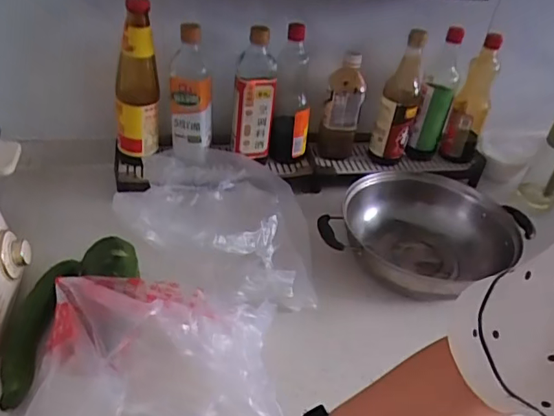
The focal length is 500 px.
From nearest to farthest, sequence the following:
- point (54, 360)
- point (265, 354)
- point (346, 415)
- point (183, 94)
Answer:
point (346, 415), point (54, 360), point (265, 354), point (183, 94)

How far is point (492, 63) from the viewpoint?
0.85 metres

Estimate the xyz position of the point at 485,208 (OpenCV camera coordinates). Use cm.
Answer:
(32.1, 0.1, 77.4)

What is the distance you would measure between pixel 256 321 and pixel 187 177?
11.44 inches

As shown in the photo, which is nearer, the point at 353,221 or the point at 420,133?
the point at 353,221

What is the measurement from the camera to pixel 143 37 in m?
0.74

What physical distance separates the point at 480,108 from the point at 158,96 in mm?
560

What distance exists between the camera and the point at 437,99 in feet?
2.85

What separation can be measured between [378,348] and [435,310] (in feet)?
0.36

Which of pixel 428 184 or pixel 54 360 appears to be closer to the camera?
pixel 54 360

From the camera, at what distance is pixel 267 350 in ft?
2.07

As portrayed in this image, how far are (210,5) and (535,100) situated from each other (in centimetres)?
68.6

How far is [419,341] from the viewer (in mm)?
661

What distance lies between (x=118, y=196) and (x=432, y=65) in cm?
55.8

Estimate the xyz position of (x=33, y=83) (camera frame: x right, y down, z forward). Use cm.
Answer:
(-45.6, -23.4, 94.4)

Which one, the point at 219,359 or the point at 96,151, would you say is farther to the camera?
the point at 96,151

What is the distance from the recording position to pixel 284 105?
2.871 feet

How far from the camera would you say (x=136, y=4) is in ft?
2.39

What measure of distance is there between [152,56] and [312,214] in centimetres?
37.8

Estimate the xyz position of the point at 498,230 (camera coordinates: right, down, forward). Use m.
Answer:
(0.326, 0.033, 0.740)

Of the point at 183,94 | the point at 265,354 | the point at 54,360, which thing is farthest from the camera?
the point at 183,94

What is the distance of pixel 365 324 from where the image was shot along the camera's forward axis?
68.4 cm

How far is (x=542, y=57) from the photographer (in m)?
0.99
